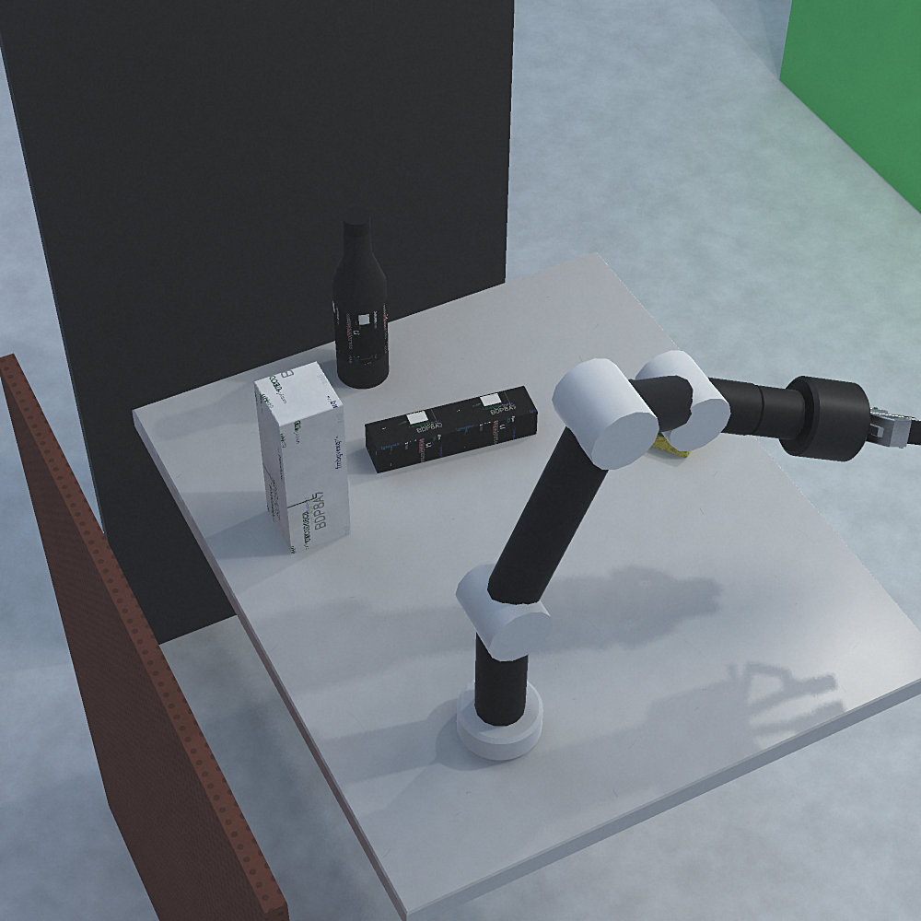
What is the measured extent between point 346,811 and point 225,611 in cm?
110.6

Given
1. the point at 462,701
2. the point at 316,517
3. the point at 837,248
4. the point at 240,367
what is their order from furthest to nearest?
1. the point at 837,248
2. the point at 240,367
3. the point at 316,517
4. the point at 462,701

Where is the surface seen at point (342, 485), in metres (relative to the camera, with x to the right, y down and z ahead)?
(-0.122, 0.026, 1.872)

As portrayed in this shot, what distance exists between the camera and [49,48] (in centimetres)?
197.8

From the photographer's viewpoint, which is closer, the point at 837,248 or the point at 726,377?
the point at 726,377

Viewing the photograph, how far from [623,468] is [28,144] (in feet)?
2.505

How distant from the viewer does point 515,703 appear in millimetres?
1704

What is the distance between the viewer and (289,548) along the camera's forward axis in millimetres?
1912

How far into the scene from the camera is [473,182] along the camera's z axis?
2.419m

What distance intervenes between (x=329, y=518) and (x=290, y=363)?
0.911 ft

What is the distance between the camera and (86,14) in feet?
6.467

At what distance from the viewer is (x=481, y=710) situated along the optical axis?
172.1 cm

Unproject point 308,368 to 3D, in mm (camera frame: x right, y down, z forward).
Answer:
(-152, -92, 1822)

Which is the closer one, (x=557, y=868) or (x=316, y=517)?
(x=316, y=517)

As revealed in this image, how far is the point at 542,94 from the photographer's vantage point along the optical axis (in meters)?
3.725

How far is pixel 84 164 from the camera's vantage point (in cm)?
210.3

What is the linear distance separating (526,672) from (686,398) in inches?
11.87
